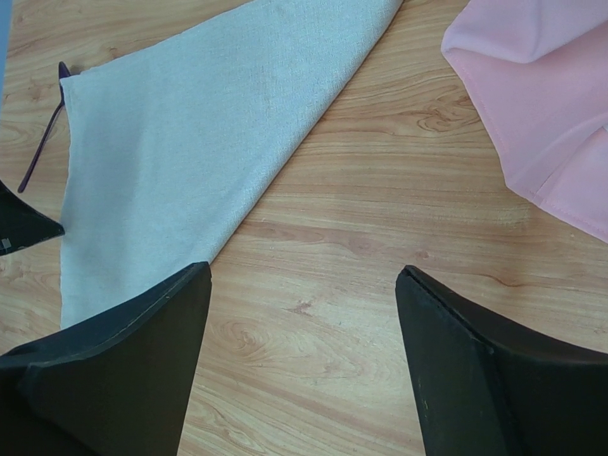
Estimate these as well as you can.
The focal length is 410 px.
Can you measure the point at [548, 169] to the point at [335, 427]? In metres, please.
About 0.244m.
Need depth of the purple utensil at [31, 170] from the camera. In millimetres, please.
About 587mm.
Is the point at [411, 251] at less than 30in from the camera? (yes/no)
Yes.
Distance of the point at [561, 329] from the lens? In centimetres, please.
About 25.3cm.
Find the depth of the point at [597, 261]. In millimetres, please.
About 245mm.
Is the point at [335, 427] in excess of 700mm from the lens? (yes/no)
No.
